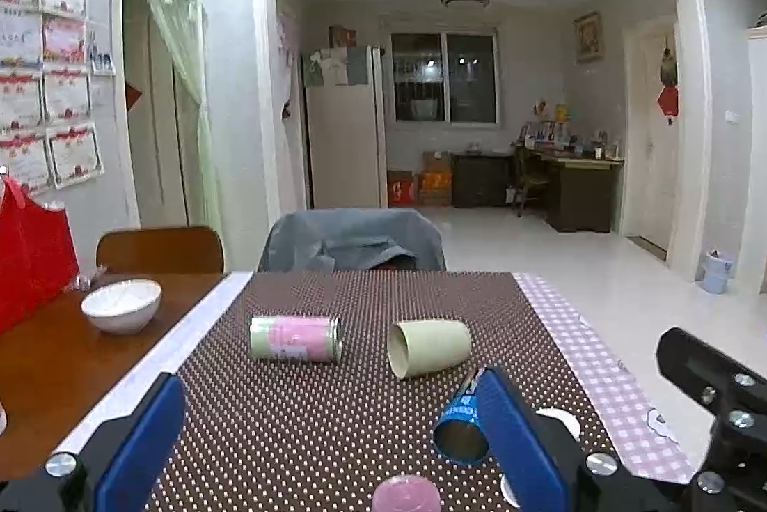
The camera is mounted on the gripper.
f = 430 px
Q1. Quick check: is the white paper cup @ 419,347 more than 6 centimetres wide? (Y/N)
A1. Y.

Q2. If the white paper cup @ 419,347 were picked up and set down at the white bowl @ 136,306, which way would it have moved across the image: left or right?
A2. Left.

Q3. When the grey cover @ 342,237 is moved to the white bowl @ 136,306, does it go right or left in the photo?
A3. Left.

Q4. When the grey cover @ 342,237 is moved over to the white bowl @ 136,306, does it end up farther from the camera or closer to it?
A4. Closer.

